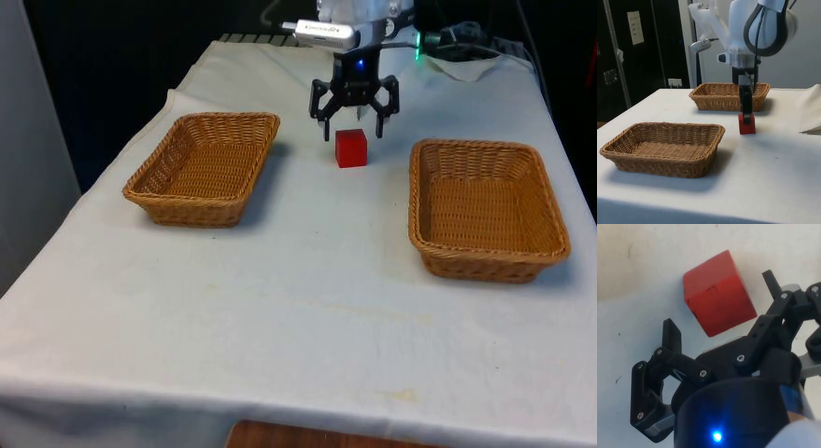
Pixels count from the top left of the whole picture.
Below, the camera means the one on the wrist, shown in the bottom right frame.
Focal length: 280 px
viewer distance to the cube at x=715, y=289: 231 mm
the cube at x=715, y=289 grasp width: 48 mm
